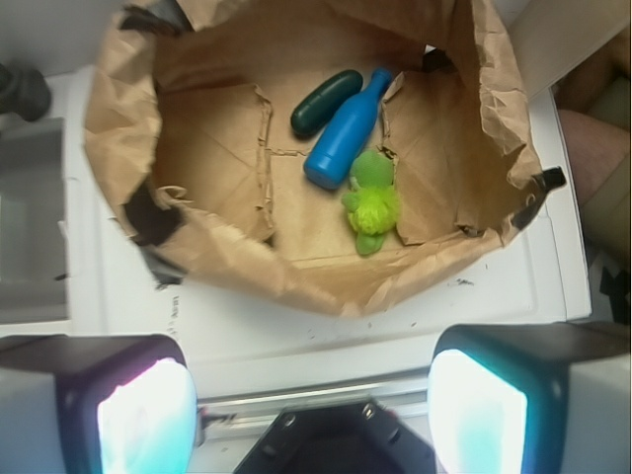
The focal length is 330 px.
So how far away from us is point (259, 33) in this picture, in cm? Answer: ~25.4 cm
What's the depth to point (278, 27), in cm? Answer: ~25.3 cm
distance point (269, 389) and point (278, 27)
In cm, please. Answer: ~29.0 cm
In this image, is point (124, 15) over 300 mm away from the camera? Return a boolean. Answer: false
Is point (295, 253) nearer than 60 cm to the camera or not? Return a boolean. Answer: true
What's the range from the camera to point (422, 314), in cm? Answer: ~26.7 cm
